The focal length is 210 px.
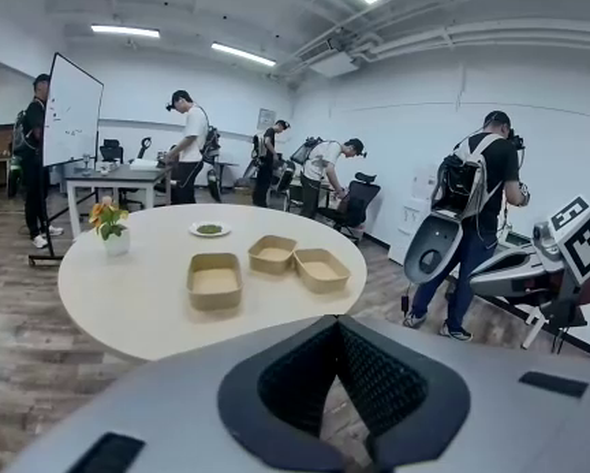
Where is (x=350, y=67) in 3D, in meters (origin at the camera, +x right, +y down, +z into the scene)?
(0.853, -2.906, 2.795)

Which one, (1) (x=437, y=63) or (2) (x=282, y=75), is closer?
(1) (x=437, y=63)

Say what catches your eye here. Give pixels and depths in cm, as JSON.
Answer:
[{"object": "containers", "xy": [215, 280], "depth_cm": 48.6}]

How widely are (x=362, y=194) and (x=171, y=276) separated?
269.7 cm

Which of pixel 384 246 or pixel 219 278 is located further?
pixel 384 246

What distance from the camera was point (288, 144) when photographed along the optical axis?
5.002 m

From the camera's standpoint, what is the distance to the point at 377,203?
284.7cm

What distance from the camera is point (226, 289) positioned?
46.6cm

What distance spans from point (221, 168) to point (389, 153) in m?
3.766

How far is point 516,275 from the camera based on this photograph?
0.541 ft

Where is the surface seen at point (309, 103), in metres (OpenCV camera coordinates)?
(0.243, -3.060, 4.199)

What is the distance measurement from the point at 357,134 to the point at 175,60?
4.157 m

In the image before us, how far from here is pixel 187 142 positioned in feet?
5.966

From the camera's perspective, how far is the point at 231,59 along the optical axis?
3.628 metres

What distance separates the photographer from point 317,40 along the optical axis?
94.45 inches

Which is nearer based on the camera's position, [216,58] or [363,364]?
[363,364]

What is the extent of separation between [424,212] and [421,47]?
2.146m

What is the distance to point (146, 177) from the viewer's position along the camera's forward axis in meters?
1.623
